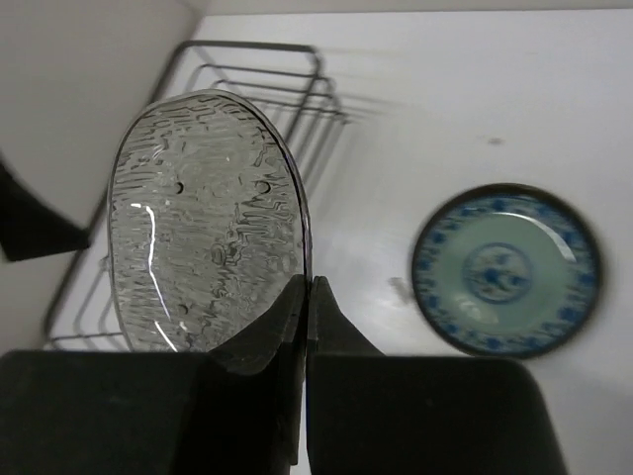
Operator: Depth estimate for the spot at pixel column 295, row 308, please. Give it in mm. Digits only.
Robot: 106
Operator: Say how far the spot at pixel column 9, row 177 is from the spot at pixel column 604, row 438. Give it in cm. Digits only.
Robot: 46.9
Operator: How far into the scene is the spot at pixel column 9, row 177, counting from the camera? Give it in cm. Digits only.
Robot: 28.4
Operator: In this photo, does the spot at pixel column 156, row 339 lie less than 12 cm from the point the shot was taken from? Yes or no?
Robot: No
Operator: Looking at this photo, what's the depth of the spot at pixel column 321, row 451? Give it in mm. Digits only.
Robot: 29
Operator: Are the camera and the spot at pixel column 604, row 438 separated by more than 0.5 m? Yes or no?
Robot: No
